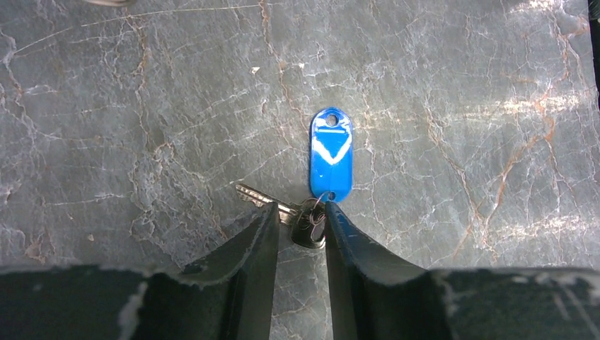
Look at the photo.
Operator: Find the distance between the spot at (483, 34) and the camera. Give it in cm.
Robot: It's 18.1 centimeters away.
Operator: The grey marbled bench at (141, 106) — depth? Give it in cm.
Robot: Estimated at 14.3 centimeters.
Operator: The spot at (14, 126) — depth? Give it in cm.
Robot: Somewhere near 13.2 centimeters.
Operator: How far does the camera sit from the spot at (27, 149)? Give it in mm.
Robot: Looks like 133 millimeters.
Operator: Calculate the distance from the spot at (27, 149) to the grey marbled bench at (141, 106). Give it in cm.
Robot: Estimated: 5.1 centimeters.
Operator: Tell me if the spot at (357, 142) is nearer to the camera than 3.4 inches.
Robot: no
